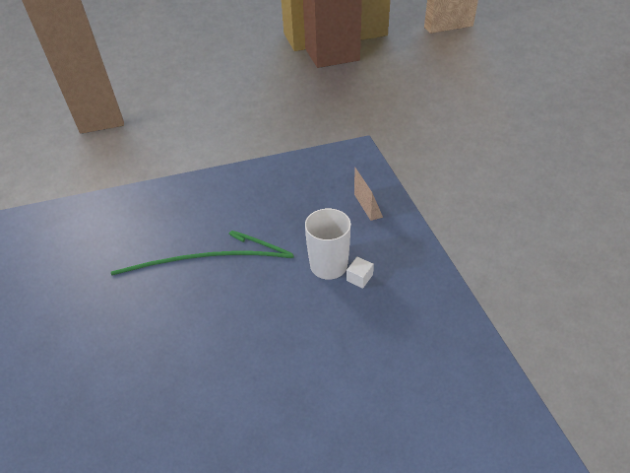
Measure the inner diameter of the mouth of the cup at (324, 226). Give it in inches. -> 2.3 inches.
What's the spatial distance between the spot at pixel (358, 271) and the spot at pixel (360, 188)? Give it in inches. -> 6.6 inches.
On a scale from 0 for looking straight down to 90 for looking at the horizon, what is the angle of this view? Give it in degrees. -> 45 deg.
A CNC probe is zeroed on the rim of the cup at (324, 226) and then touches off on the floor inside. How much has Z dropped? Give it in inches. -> 3.2 inches.
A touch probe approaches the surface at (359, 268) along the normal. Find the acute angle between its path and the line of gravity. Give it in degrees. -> 1 deg.
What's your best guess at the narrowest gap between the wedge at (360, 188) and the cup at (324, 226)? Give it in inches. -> 3.3 inches.
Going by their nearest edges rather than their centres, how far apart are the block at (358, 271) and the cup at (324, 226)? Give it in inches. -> 0.3 inches.
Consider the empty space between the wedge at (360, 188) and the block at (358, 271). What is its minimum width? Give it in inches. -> 4.0 inches.
